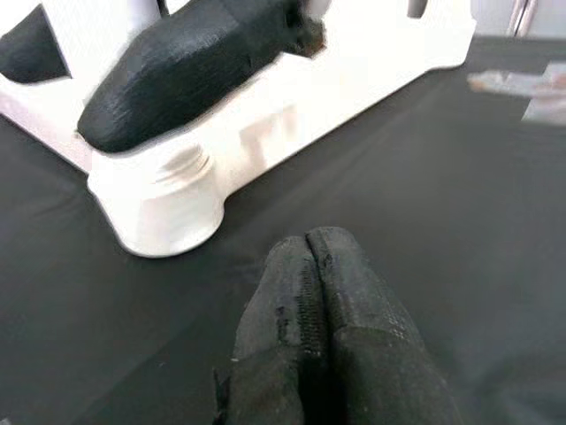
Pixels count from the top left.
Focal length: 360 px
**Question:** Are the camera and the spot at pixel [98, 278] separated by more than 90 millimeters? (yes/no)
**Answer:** Yes

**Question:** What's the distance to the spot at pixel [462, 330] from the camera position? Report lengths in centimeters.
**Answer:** Depth: 14.3 centimeters.

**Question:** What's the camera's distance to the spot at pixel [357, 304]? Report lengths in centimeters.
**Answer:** Close to 6.0 centimeters.

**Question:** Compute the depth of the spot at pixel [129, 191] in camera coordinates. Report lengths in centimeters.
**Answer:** Roughly 16.3 centimeters from the viewpoint.

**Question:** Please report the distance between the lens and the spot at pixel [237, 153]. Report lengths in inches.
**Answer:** Close to 8.4 inches.

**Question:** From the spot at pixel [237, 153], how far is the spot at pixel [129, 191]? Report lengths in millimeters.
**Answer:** 71 millimeters

